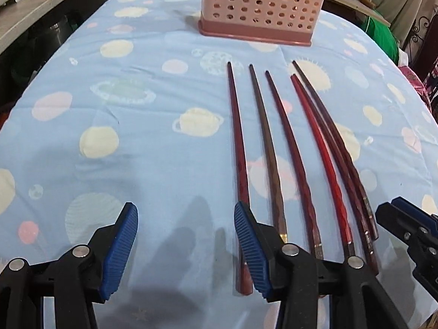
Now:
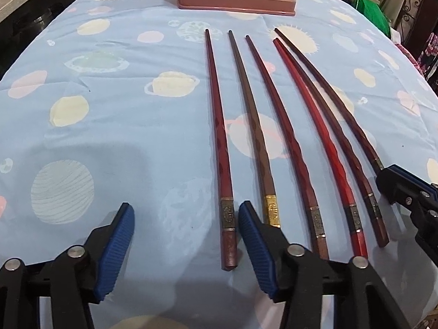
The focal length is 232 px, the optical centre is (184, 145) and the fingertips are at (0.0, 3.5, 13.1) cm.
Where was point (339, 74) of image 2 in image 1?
[349, 113]
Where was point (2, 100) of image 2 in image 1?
[26, 120]
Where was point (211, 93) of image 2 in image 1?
[234, 134]
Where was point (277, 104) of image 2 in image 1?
[292, 146]
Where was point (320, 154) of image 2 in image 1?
[327, 196]
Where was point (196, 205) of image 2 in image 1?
[220, 242]
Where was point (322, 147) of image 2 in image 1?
[329, 189]
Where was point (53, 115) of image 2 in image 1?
[83, 145]
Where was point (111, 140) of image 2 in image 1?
[142, 177]
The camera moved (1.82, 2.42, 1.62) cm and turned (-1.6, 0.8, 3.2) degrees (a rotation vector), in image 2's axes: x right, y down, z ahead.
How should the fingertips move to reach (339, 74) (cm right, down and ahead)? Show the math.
Same point in image 1: (349, 113)
Lens distortion: too large to triangulate
Depth ~ 20.6 cm
Right of the camera ~ 17.1 cm
Down from the camera ~ -7.8 cm
From the fingertips = (right, down, depth) - fingertips = (17.1, -7.8, 20.6) - (0.0, 3.5, 13.1) = (17.1, -11.3, 7.5) cm
Between the fingers? no
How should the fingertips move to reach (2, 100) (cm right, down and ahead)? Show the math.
Same point in image 1: (26, 120)
Lens distortion: too large to triangulate
Depth ~ 18.1 cm
Right of the camera ~ -18.9 cm
Down from the camera ~ -4.6 cm
From the fingertips = (right, down, depth) - fingertips = (-18.9, -4.6, 18.1) - (0.0, 3.5, 13.1) = (-18.9, -8.1, 5.0) cm
Between the fingers? no
